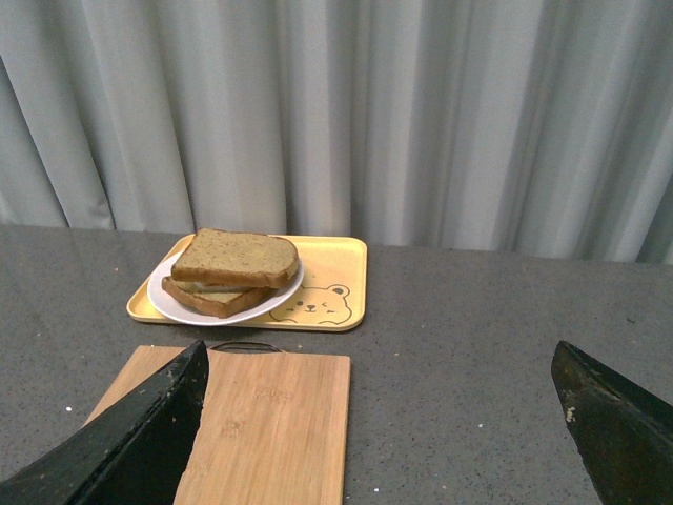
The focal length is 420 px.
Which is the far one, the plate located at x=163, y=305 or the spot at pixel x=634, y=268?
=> The spot at pixel x=634, y=268.
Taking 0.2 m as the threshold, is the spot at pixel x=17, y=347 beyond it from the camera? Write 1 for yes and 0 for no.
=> 1
